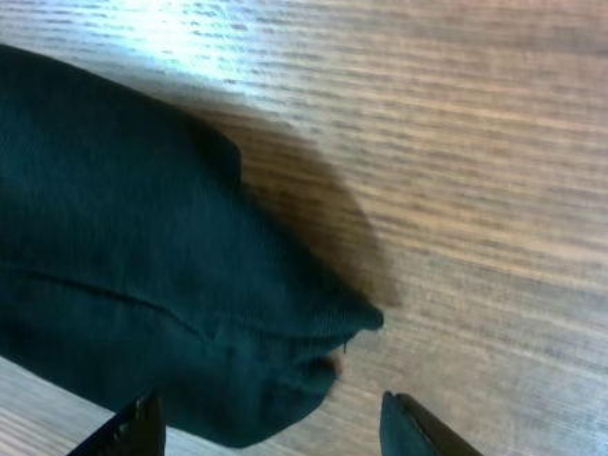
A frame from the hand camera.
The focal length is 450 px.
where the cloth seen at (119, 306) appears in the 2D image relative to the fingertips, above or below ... above
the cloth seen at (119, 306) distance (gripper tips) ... 7 cm
